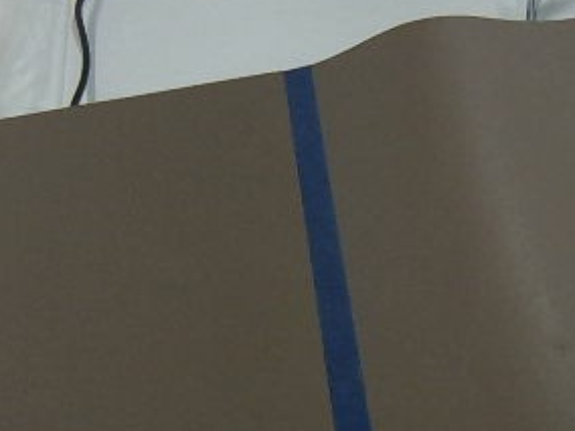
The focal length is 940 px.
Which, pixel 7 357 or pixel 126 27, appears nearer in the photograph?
pixel 7 357

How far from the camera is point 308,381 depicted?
266 millimetres

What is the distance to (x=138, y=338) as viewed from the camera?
0.939 ft

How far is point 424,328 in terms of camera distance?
0.884 ft

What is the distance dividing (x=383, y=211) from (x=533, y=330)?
0.064 metres

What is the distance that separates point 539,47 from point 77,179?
0.543ft

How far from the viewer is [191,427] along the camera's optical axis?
26.4cm

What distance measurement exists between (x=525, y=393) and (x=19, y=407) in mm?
144

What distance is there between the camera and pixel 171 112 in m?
0.344

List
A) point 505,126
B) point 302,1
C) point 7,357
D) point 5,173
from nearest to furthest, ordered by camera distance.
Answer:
point 7,357 < point 505,126 < point 5,173 < point 302,1

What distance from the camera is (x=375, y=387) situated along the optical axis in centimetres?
26.1

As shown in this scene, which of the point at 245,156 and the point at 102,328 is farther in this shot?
the point at 245,156

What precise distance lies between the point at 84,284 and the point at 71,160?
0.053m

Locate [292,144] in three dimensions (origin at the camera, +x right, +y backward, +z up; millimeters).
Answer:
(2, -324, 24)

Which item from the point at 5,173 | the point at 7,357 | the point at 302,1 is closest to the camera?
the point at 7,357

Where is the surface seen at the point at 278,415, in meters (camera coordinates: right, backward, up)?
(-0.003, -0.261, -0.056)

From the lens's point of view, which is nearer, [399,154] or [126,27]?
[399,154]

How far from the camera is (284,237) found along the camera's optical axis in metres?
0.300

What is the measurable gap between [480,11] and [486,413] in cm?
31.0

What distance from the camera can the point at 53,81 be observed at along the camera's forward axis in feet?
1.724

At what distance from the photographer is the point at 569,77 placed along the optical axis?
321 mm

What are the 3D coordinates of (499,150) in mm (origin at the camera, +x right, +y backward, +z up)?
(69, -305, 21)

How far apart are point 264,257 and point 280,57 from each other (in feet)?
0.771
